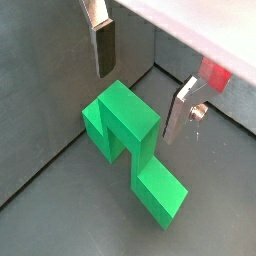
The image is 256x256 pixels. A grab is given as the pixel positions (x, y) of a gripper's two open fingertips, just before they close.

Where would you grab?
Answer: [[128, 168], [161, 134]]

